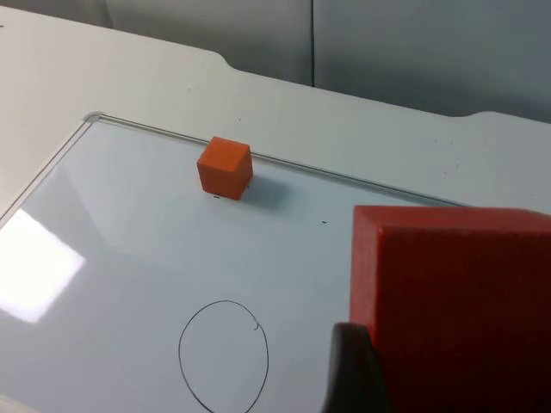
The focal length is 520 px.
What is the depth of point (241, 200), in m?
0.646
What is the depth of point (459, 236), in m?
0.098
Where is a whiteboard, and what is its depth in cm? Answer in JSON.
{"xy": [117, 249], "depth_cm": 61.0}
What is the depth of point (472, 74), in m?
0.728
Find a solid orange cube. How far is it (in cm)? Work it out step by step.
Position in the image: (225, 163)
Edge pixels: (217, 195), (232, 141)
Size in pixels = sqrt((232 - 217)^2 + (195 - 141)^2) = 56 px
Real size ≈ 6.9 cm
Depth = focal length * real size / size in pixels = 520 * 6.9 / 56 = 64.1 cm
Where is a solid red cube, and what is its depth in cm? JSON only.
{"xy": [450, 298], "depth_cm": 10.0}
